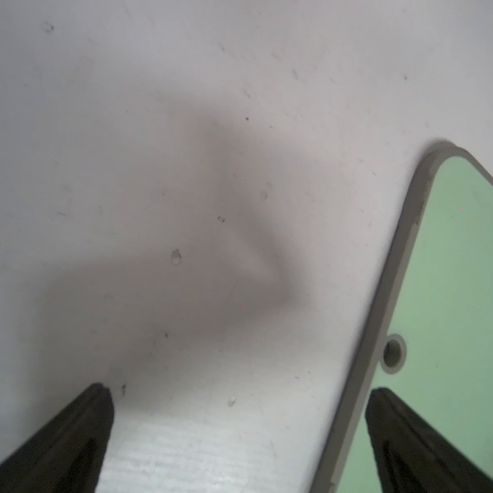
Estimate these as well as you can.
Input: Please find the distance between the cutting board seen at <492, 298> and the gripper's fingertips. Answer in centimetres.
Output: Around 16.9 cm.
